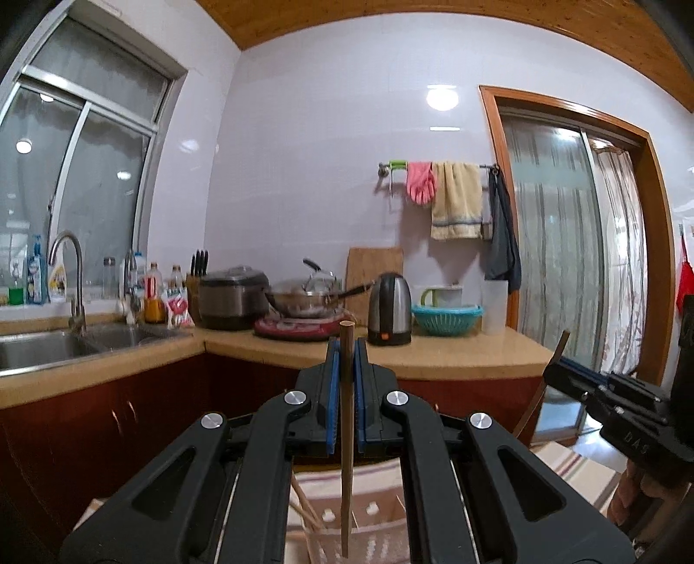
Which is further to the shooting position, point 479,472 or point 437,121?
point 437,121

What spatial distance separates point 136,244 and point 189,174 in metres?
0.550

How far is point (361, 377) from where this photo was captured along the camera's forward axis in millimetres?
93

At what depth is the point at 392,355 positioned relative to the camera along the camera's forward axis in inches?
28.83

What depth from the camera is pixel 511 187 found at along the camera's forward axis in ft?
3.487

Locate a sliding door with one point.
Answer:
[577, 243]

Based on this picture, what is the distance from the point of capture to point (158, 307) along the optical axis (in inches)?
37.85

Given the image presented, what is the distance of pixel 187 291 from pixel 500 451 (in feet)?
4.284

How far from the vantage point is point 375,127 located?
1260 mm

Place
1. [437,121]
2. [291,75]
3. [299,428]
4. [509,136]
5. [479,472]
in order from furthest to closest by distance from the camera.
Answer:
[291,75], [509,136], [437,121], [299,428], [479,472]

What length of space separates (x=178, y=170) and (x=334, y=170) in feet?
3.088

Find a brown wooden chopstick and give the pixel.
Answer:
(346, 477)

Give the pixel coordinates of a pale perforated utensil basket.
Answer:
(378, 521)

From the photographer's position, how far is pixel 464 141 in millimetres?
1140

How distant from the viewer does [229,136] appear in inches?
59.72

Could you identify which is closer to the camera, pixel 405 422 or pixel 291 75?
pixel 405 422

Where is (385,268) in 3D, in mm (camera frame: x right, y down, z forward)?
(175, -56, 1216)

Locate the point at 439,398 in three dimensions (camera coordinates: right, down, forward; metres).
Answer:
(0.245, 0.315, 0.632)

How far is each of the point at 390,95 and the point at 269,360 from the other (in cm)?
145.5

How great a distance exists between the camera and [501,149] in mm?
1069
